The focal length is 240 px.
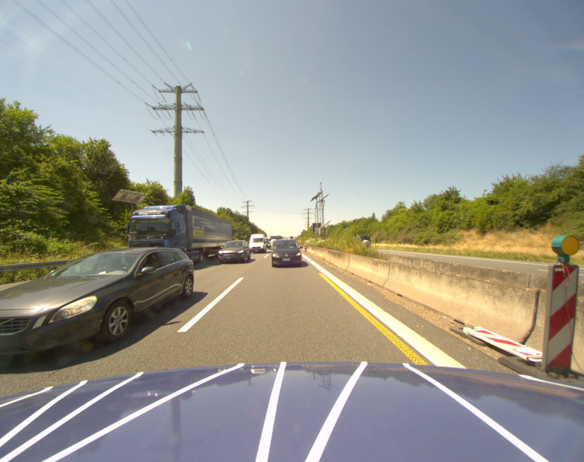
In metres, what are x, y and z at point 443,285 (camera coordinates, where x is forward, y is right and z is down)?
(4.78, 2.98, 1.09)

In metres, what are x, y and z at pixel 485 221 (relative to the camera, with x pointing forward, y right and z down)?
(32.99, 25.78, -1.22)

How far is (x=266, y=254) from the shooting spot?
27461 mm

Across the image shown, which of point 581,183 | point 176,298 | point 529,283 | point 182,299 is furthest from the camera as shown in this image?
point 581,183

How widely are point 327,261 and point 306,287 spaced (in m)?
7.96

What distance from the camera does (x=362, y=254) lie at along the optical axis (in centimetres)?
1224

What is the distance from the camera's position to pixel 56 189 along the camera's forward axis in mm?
19394

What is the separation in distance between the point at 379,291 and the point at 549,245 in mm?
27417

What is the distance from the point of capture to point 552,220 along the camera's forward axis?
1038 inches

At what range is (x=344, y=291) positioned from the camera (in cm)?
749

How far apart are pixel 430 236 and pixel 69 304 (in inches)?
1829

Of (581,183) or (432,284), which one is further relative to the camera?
(581,183)

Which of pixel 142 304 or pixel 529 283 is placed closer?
pixel 142 304

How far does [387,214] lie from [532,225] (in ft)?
141

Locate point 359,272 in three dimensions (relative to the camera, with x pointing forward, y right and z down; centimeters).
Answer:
(954, 265, 168)

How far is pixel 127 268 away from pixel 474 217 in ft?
144

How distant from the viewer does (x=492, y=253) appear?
2481 centimetres

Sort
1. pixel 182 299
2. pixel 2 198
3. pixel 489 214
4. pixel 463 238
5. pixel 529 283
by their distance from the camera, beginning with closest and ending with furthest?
pixel 182 299, pixel 529 283, pixel 2 198, pixel 489 214, pixel 463 238

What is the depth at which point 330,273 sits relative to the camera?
1134cm

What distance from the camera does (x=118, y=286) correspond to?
13.1ft

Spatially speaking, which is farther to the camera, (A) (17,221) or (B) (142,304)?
(A) (17,221)

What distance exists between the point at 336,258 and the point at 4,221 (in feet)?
67.3

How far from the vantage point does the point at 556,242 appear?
23.3 meters
